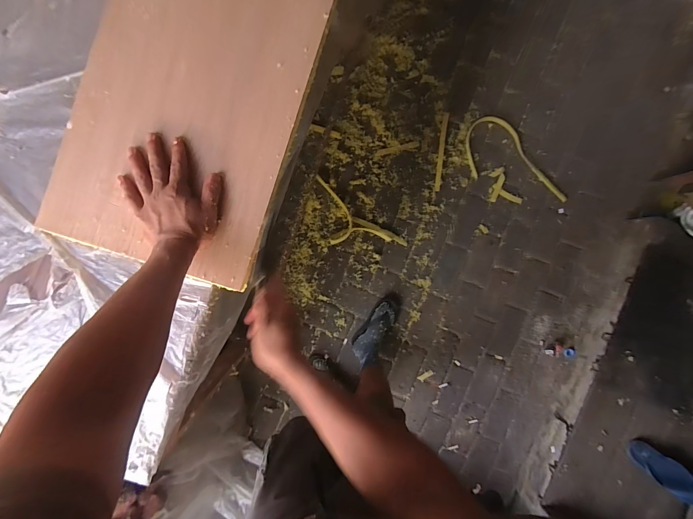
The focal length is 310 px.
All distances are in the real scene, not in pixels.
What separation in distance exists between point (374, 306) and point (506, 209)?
0.638 metres

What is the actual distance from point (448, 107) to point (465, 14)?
0.331m

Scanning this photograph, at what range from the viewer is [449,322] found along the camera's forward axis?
4.162 ft

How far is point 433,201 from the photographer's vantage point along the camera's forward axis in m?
1.203

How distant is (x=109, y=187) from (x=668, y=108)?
1831 millimetres

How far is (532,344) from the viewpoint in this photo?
4.137 feet

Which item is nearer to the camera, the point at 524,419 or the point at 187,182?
the point at 187,182

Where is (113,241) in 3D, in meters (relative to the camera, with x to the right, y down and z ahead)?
(-0.326, -0.025, 0.434)

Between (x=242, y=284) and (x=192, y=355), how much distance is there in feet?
0.451

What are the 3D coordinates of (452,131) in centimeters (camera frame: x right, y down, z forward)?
(40.7, -49.2, 118.7)

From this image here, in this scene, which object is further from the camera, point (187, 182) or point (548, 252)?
point (548, 252)

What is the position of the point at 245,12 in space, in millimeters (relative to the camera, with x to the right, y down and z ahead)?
(-142, -347, 436)

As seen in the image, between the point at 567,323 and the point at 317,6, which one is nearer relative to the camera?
the point at 317,6

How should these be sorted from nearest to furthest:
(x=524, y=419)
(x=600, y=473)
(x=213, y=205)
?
1. (x=213, y=205)
2. (x=600, y=473)
3. (x=524, y=419)

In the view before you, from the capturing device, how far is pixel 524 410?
1.249 metres

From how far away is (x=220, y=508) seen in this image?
116.2cm

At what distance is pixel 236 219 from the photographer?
0.446 meters

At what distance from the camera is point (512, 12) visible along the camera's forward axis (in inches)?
44.11

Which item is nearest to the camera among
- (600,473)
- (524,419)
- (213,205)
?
(213,205)

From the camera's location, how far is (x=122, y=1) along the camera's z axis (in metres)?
0.423

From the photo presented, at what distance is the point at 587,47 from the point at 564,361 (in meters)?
1.226

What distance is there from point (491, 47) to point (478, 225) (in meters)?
0.669

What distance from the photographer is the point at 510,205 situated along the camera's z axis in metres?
1.207
